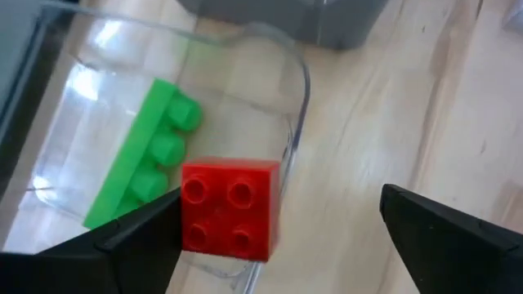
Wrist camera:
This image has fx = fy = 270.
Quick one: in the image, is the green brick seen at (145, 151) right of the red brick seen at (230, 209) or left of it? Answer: Left.
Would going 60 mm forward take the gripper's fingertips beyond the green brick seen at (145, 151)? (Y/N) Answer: N.
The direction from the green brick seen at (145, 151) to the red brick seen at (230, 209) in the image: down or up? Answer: Down.
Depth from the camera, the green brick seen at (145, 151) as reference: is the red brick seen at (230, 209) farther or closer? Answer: Closer.
